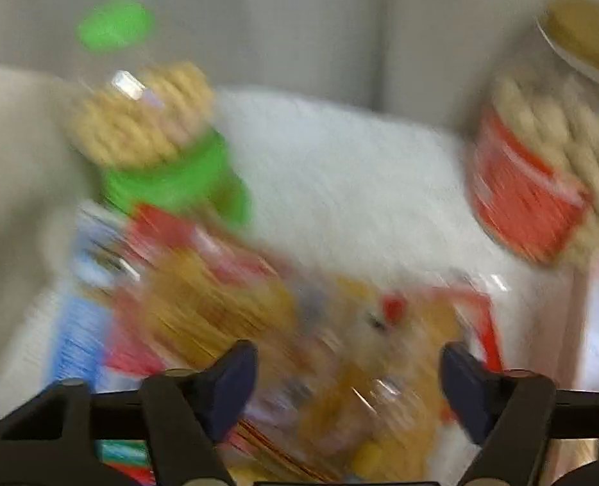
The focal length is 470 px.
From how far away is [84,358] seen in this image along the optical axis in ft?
0.650

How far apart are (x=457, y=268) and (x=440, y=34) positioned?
6.04 inches

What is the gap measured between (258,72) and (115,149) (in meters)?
0.182

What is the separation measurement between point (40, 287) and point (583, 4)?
36.1 cm

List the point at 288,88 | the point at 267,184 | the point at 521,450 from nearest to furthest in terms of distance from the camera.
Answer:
the point at 521,450 → the point at 267,184 → the point at 288,88

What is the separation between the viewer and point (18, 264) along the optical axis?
25.6 centimetres

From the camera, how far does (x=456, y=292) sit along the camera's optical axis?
0.253 m

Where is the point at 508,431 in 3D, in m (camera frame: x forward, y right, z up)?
(0.070, 0.034, -0.032)

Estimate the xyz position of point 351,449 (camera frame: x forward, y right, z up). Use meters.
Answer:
(0.182, 0.020, -0.084)

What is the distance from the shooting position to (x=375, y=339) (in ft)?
0.658

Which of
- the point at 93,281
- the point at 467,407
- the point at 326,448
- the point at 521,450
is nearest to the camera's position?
the point at 521,450

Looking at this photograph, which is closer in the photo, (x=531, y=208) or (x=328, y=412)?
(x=328, y=412)

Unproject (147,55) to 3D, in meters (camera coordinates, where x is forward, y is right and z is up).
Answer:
(0.201, -0.070, 0.085)

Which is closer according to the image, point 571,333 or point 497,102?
point 571,333

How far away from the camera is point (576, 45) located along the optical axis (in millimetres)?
184

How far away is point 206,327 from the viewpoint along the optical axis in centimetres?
18.1

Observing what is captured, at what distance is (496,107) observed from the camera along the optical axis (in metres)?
0.245

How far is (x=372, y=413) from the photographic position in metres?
0.187

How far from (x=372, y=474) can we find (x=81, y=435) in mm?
141

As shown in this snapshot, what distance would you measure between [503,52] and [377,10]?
0.101 metres

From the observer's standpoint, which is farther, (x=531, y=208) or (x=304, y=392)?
(x=531, y=208)

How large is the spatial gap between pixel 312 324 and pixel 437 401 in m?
0.064

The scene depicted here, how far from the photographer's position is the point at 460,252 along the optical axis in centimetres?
27.6
